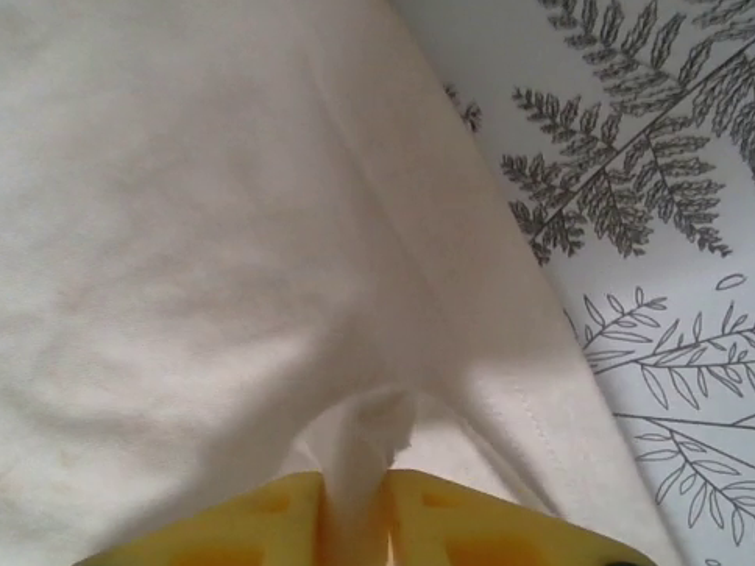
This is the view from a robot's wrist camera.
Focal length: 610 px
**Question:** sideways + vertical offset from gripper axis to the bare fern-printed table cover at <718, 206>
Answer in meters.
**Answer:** 0.06m right; 0.04m up

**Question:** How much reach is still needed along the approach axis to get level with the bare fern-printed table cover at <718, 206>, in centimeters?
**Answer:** 3cm

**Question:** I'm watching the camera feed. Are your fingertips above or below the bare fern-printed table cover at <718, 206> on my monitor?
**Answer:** below

